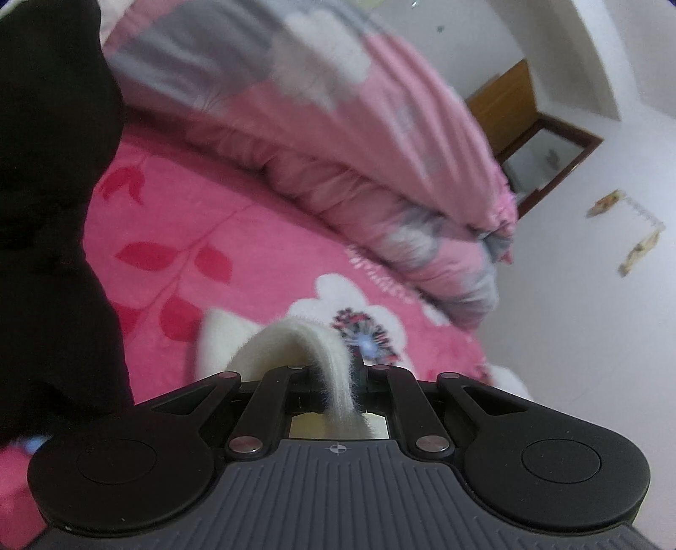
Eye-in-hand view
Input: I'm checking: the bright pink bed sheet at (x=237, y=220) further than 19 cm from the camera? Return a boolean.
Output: true
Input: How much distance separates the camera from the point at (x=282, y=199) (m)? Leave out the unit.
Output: 0.509
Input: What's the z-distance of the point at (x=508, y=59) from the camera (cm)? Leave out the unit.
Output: 189.8
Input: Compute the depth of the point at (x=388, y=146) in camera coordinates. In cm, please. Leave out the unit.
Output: 41.7
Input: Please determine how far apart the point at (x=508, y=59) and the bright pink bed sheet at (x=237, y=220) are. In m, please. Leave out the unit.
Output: 2.807
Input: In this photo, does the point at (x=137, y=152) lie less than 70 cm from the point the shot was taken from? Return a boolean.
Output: true
